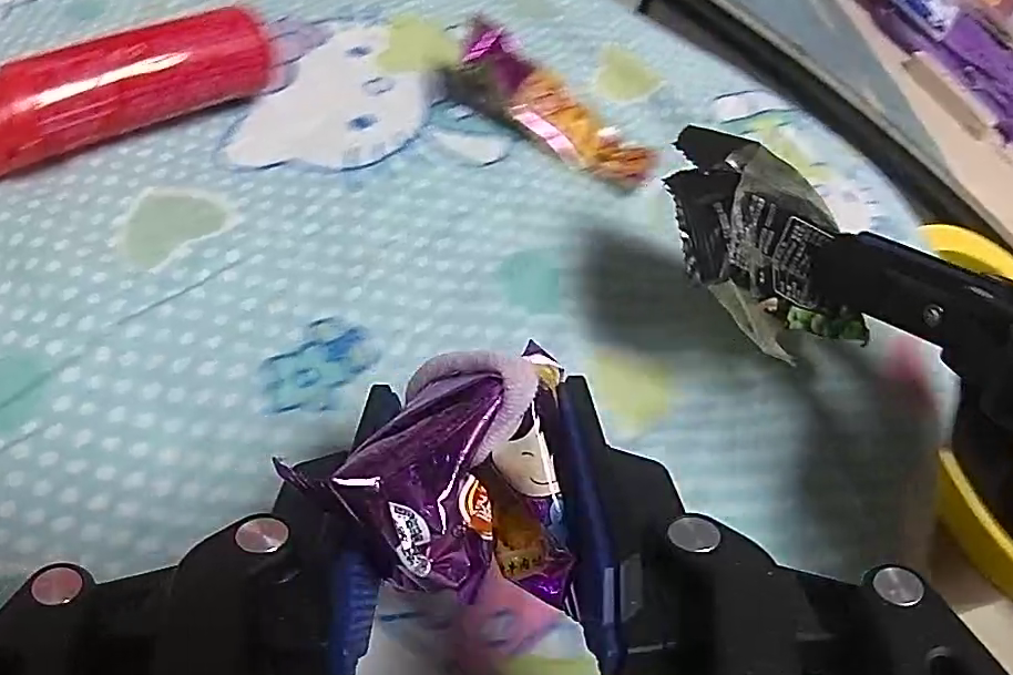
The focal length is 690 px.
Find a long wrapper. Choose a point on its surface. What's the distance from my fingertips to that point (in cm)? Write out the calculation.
Where the fingertips would meet: pixel (467, 426), depth ≈ 13.1 cm
Long wrapper: pixel (491, 79), depth ≈ 22.5 cm
Ahead = object depth - fingertip depth = 22.5 - 13.1 = 9.4 cm
Right of the fingertips ≈ 0.8 cm
Down from the fingertips ≈ -9.1 cm
Total distance = √(ahead² + right² + down²) = √(9.4² + 0.8² + (-9.1)²) = 13.1 cm
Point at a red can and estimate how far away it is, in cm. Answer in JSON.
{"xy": [54, 103], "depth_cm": 15.8}
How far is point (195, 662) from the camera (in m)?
0.053
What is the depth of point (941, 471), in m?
0.179
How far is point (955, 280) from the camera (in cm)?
13.9
